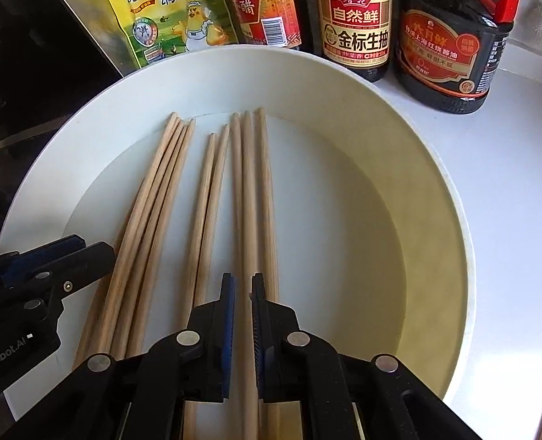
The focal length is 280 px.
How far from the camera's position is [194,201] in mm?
183

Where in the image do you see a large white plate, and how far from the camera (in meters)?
(414, 163), 0.116 meters

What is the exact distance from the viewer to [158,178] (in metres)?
0.190

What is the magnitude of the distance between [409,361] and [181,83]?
0.733 ft

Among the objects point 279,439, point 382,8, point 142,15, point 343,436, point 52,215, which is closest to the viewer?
point 343,436

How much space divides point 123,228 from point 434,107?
0.273 m

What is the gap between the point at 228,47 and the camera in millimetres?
156

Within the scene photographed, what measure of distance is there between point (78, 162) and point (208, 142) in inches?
4.45

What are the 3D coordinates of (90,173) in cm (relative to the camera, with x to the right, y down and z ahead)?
(-15.4, -4.0, 20.4)

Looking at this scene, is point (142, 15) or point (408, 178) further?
point (142, 15)

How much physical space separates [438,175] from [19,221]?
0.886ft

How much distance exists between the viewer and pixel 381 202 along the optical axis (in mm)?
159

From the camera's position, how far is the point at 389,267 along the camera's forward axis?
5.73 inches

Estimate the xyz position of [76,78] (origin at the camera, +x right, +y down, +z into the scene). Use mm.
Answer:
(-219, -166, 238)

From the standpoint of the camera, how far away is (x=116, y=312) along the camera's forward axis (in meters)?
0.153

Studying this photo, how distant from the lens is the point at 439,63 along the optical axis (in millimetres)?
164

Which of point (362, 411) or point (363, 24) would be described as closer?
point (362, 411)

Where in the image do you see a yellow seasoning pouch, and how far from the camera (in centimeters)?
(167,12), 21.8 centimeters

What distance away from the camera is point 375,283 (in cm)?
14.4
